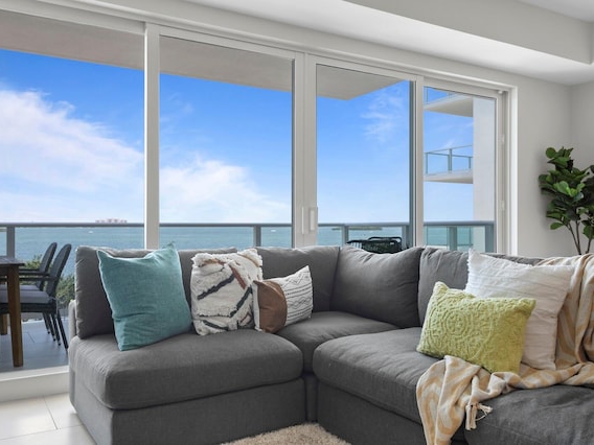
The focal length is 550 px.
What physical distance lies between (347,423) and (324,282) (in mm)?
1201

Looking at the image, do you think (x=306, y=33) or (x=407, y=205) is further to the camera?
(x=407, y=205)

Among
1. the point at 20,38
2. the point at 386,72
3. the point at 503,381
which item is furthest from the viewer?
the point at 386,72

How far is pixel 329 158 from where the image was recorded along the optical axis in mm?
4665

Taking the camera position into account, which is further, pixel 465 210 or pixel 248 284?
pixel 465 210

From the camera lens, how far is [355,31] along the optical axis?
433 centimetres

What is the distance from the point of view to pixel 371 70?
4798mm

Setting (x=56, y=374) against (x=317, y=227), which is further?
(x=317, y=227)

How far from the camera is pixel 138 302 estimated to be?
2.69m

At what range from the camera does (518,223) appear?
564cm

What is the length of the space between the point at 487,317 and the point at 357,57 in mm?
3064

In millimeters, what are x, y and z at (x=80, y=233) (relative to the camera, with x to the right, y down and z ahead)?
(-1722, 87, 4341)

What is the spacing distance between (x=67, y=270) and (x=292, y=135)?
1978mm

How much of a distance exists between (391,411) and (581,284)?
3.08 feet

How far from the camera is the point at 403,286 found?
3179mm

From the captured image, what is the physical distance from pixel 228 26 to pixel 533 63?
3014 mm

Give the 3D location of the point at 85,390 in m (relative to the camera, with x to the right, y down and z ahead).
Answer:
(-1.05, 0.83, 2.71)

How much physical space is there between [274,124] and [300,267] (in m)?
1.84

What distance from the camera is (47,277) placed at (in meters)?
3.94

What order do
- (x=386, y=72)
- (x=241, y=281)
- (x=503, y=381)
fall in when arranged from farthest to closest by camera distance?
(x=386, y=72) > (x=241, y=281) > (x=503, y=381)

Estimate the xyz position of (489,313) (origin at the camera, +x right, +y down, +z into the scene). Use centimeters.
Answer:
(76, 36, 216)

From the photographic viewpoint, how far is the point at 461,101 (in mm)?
5488

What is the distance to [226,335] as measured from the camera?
111 inches
